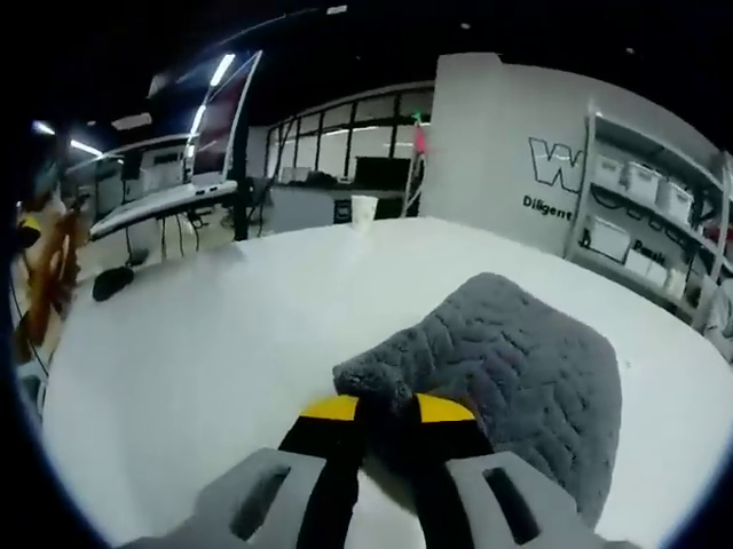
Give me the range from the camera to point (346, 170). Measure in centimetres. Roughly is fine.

Approximately 395 cm.

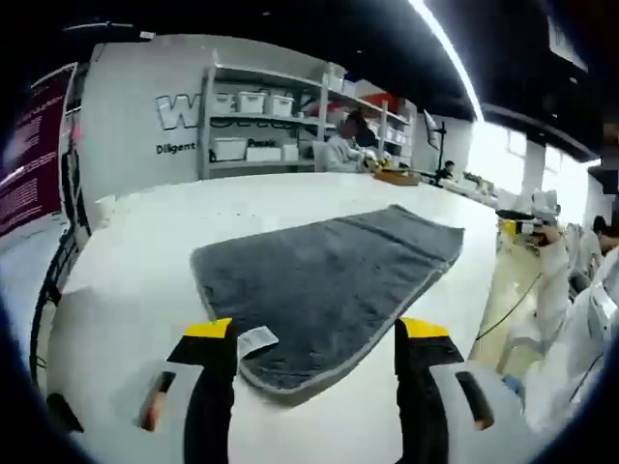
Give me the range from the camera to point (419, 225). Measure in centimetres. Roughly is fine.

Approximately 47 cm.

